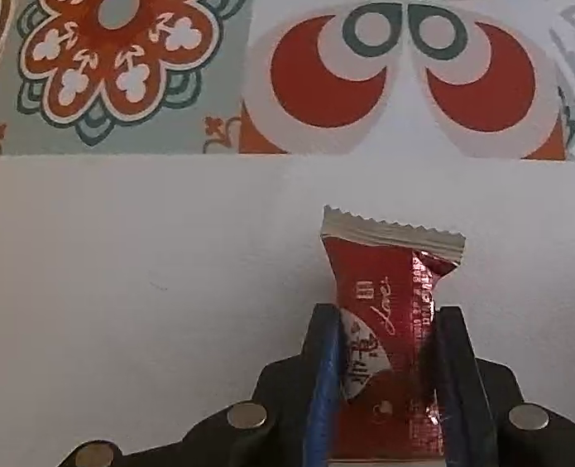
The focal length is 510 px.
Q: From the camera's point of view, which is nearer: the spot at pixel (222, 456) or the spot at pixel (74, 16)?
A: spot at pixel (222, 456)
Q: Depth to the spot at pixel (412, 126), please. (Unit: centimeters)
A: 13.4
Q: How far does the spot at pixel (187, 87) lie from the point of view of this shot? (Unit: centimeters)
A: 14.2
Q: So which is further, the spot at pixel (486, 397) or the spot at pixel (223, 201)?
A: spot at pixel (223, 201)
